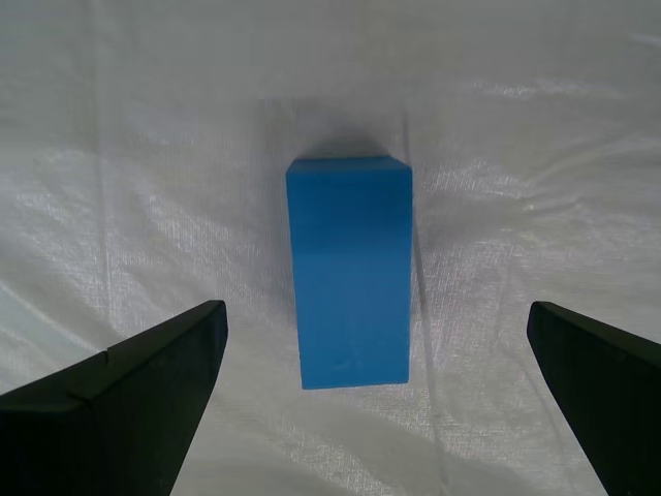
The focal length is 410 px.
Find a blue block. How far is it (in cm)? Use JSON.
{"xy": [349, 204], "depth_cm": 12.9}
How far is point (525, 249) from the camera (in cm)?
17.7
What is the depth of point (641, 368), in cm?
7.0
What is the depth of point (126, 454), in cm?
6.5
